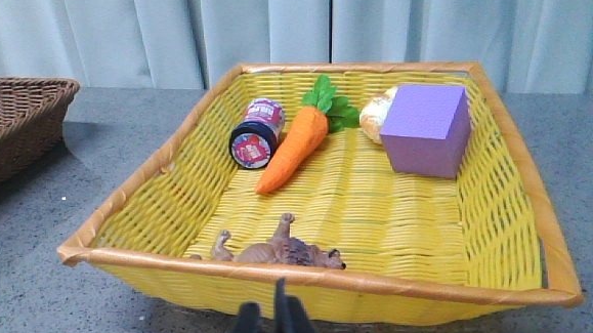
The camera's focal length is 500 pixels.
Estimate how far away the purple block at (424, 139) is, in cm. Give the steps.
Physical span ~ 8.1 cm
Edge pixels: (420, 173), (431, 85)
Span in the image = sqrt((431 - 420)**2 + (173 - 85)**2) = 89 px
Depth = focal length * physical span / span in the image = 500 * 8.1 / 89 = 45.5 cm
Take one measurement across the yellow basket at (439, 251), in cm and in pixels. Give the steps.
Physical span ~ 30.0 cm
Edge pixels: (110, 197), (545, 192)
Span in the image = sqrt((545 - 110)**2 + (197 - 192)**2) = 435 px
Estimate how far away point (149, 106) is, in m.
0.735
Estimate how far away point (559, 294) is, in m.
0.262
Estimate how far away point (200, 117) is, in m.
0.510
